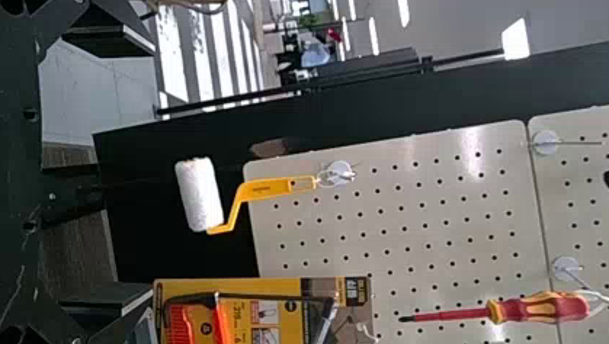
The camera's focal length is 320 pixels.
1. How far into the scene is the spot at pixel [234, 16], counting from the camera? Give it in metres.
4.664 metres
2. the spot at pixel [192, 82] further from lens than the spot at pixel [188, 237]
yep
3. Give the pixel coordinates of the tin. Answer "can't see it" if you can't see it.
can't see it
